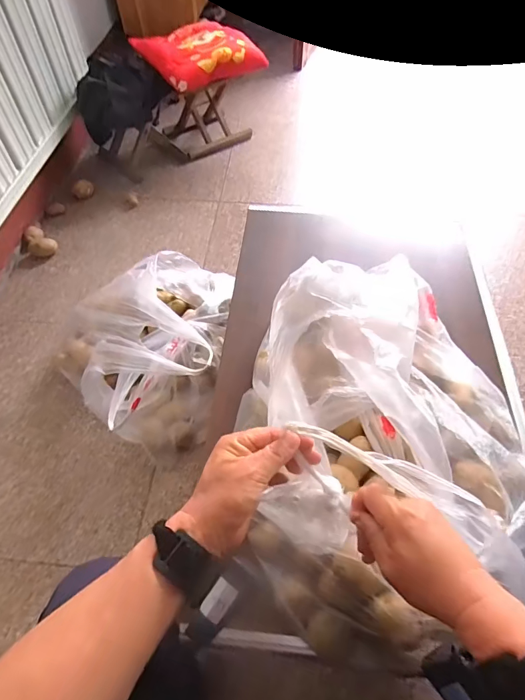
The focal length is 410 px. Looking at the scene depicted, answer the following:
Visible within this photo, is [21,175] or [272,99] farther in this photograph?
[272,99]

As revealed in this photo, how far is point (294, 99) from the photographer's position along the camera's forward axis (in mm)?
1904

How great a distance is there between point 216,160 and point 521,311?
120.7 centimetres

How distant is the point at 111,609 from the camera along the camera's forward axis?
0.32 m

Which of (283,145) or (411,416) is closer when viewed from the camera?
(411,416)

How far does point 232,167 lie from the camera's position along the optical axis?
5.226 feet

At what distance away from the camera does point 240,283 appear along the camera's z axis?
89.2cm

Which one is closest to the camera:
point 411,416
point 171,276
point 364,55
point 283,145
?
point 411,416

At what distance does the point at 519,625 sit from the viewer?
0.985 ft

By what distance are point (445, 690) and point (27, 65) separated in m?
1.68

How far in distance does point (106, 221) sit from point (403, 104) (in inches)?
72.38

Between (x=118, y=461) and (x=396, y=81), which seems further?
(x=396, y=81)

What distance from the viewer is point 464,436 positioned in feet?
1.76

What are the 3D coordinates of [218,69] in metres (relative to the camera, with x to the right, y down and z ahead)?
(-0.151, -0.967, 1.415)

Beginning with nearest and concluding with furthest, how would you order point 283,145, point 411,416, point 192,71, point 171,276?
1. point 411,416
2. point 171,276
3. point 192,71
4. point 283,145

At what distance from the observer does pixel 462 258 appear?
0.95m

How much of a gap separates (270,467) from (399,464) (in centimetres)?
12.7

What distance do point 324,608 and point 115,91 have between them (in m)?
1.59

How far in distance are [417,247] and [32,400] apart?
3.291 feet

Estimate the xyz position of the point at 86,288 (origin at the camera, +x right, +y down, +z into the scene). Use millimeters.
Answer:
(-532, -185, 1242)

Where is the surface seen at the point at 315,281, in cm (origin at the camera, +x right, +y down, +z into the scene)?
(8.1, -10.5, 62.9)

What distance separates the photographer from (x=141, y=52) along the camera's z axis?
143.6 centimetres

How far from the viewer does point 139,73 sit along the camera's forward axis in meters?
1.42
